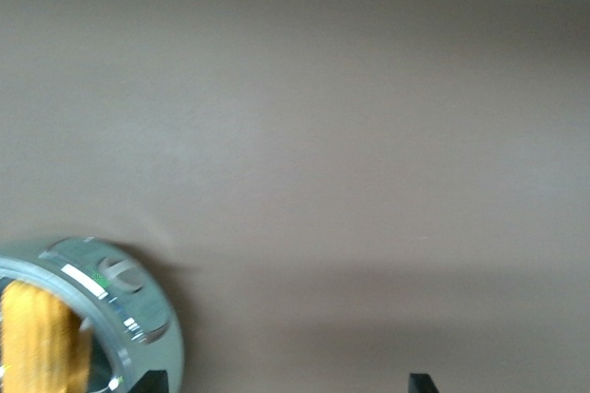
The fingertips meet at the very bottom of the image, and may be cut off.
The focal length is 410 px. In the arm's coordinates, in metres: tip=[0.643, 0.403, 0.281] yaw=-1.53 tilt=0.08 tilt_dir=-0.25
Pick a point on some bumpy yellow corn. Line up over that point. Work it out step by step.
Bumpy yellow corn: pixel (43, 344)
Spot straight below the gripper: (301, 278)
Offset right in the picture ≈ -0.227 m
Offset up in the picture ≈ -0.042 m
Picture right, in the arm's axes = (cos(yaw), sin(yaw)) = (cos(-1.53), sin(-1.53)) = (0.041, -0.999)
Picture up, in the arm's axes = (-sin(yaw), cos(yaw)) = (0.999, 0.041)
Move = offset right × picture right + offset up × picture up = -0.227 × (0.041, -0.999) + (-0.042) × (0.999, 0.041) = (-0.051, 0.225) m
New position = tip + move = (0.643, 0.403) + (-0.051, 0.225) = (0.592, 0.628) m
Distance to move = √((-0.051)² + 0.225²) = 0.231 m
Lined up to begin with (within 0.02 m)? 0.231 ≥ 0.02, so no
